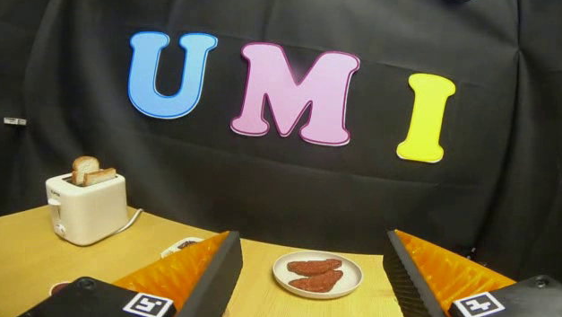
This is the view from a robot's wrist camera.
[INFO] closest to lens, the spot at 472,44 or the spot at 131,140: spot at 472,44
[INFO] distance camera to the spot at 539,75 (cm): 60.0
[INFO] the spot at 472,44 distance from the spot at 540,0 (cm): 34.8
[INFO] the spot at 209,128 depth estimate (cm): 84.1
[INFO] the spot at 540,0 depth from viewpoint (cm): 52.9
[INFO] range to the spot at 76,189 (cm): 54.5
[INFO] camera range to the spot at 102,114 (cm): 87.9
